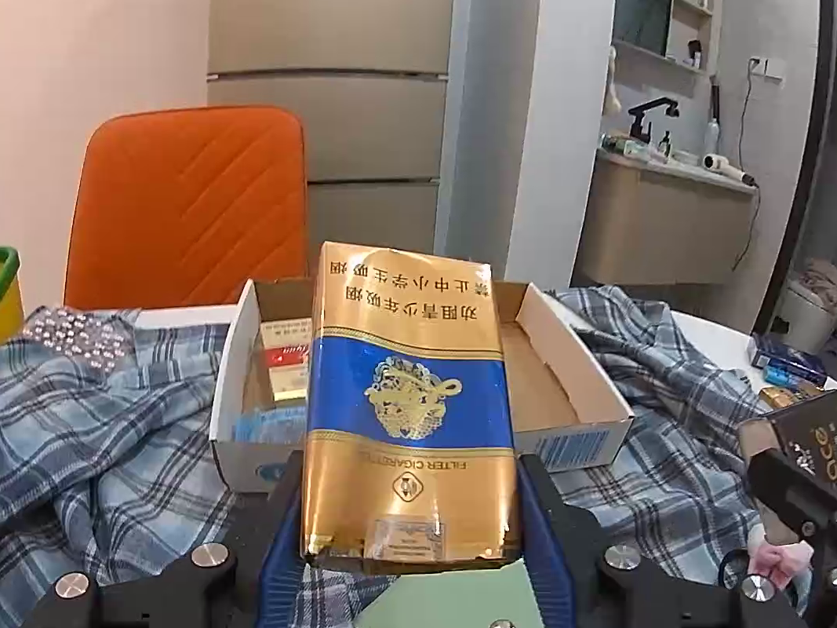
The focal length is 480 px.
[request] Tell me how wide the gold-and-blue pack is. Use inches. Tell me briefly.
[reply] The gold-and-blue pack is approximately 1.9in in width.
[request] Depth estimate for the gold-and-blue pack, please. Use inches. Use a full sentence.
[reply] The photo places the gold-and-blue pack at a depth of 4.1in.
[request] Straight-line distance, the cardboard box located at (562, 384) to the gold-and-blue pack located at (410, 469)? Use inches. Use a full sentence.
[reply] The distance from the cardboard box located at (562, 384) to the gold-and-blue pack located at (410, 469) is 10.6in.
